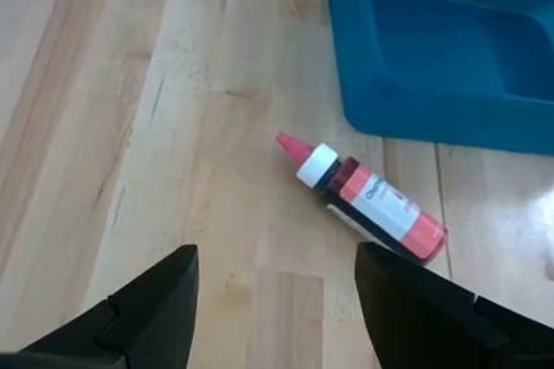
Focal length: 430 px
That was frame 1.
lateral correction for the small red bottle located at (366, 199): 5.9 centimeters to the right
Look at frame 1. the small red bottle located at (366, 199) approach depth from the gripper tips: 13.8 centimeters
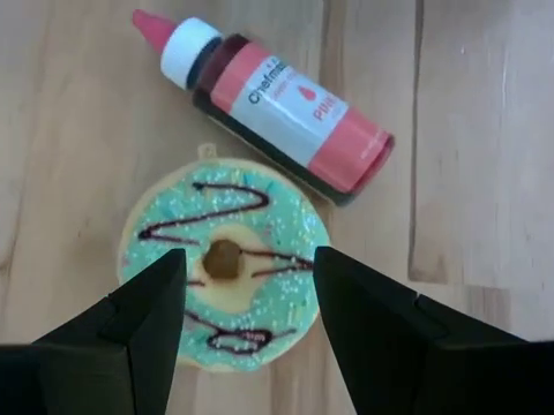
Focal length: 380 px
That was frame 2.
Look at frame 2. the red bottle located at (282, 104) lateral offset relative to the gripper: 1.1 centimeters to the right
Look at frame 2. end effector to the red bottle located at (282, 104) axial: 4.5 centimeters
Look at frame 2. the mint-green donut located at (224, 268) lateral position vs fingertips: 1.0 centimeters to the left
